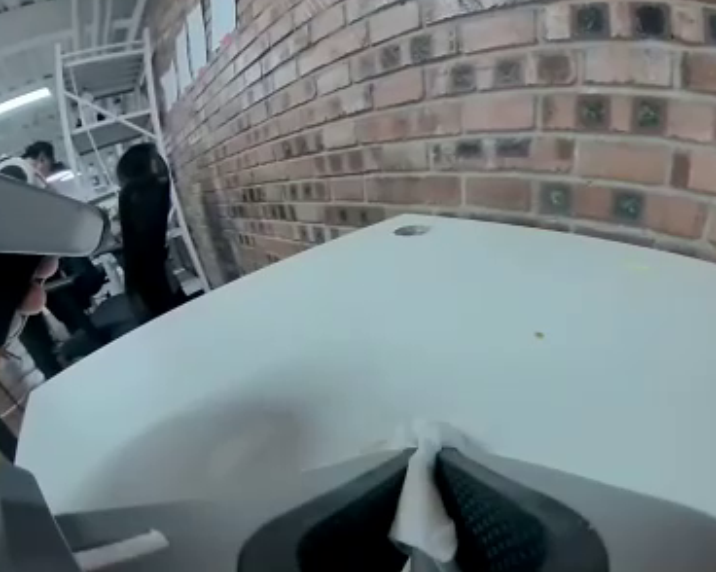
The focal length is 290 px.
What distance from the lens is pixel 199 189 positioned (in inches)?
62.10

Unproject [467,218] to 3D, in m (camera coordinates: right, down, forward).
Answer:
(0.184, -0.118, 0.472)

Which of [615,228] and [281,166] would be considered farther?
[281,166]

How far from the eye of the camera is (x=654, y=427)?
8.5 cm

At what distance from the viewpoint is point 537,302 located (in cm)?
20.5

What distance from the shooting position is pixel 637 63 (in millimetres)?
200

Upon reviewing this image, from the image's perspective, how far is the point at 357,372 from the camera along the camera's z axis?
0.178 m

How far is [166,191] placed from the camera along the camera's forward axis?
4.541ft

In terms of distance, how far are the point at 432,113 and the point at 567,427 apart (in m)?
0.490

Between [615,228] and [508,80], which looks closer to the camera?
[615,228]

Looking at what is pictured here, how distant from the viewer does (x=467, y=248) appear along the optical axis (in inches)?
13.38

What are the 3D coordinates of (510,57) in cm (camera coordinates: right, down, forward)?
(19.1, -32.4, 31.5)

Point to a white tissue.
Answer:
(421, 520)

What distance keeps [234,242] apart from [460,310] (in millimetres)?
1397

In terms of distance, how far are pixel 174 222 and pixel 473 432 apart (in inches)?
101.21

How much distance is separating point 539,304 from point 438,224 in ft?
0.893

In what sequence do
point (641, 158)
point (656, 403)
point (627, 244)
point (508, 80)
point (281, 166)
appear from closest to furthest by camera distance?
point (656, 403)
point (641, 158)
point (627, 244)
point (508, 80)
point (281, 166)

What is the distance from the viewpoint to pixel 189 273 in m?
2.620
